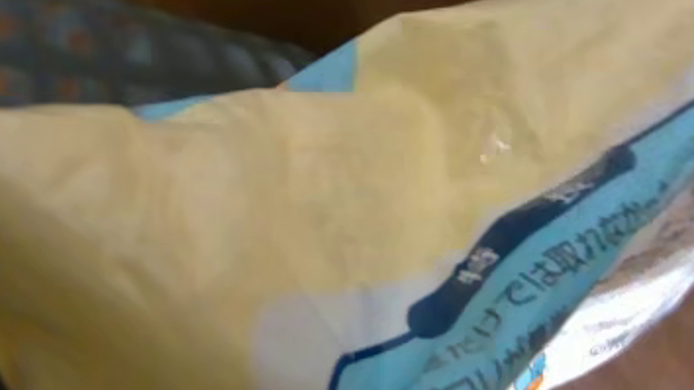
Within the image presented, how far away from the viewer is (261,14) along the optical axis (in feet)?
1.26

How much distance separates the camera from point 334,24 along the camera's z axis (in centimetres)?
34.2

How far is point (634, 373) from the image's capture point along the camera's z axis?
244 millimetres

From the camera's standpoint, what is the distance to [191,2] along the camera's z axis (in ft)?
1.43

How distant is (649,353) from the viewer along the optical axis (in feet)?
0.79

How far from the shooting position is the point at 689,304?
23.1 cm

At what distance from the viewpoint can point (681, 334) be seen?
23.3cm
